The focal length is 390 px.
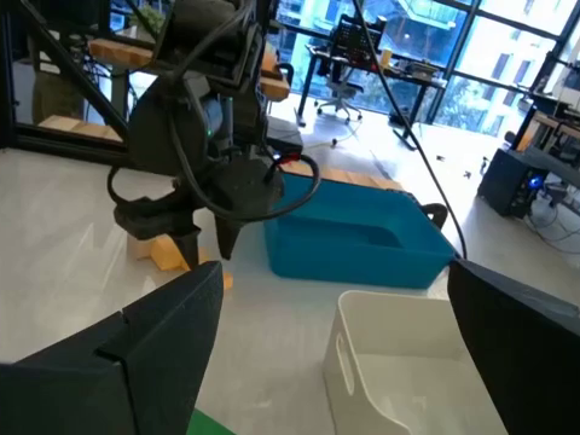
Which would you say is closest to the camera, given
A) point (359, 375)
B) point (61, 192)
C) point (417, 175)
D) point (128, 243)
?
point (359, 375)

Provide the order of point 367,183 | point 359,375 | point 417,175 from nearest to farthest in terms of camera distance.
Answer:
point 359,375, point 367,183, point 417,175

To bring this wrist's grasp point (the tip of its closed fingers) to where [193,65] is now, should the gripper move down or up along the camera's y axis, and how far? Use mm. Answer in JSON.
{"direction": "up", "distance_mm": 130}

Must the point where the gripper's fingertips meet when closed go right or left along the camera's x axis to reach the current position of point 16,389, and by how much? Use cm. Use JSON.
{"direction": "left", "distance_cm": 4.4}

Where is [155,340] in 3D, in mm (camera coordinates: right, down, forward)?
(-23, 21, 70)

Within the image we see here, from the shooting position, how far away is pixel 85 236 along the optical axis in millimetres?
478

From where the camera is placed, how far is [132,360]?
0.063 meters

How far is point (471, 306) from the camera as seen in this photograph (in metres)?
0.095

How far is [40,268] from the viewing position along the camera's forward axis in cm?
41.7

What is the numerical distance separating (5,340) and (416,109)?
4097 millimetres

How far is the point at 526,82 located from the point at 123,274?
15.414 ft

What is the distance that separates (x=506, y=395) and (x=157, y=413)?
0.234 ft

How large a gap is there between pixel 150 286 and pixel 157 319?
0.381 m

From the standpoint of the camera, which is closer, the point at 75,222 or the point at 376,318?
the point at 376,318

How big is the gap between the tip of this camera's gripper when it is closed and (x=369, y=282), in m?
0.423

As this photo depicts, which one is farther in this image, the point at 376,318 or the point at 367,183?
the point at 367,183

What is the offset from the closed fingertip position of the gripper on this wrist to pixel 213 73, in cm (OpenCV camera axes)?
(-7.5, -13.0, 19.7)

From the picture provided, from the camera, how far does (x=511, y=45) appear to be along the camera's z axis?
152.62 inches

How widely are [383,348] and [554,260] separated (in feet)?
9.308

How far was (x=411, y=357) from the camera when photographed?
418mm

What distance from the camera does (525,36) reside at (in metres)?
3.833

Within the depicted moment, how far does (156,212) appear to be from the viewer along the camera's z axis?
0.352 m

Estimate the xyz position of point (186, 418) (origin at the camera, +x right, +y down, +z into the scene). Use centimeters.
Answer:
(-2.2, 4.3, 8.5)

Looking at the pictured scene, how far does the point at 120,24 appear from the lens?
5.274 ft

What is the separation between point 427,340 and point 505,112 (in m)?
4.473

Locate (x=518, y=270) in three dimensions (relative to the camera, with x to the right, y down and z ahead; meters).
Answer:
(1.440, 0.331, 2.399)

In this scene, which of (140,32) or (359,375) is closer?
(359,375)
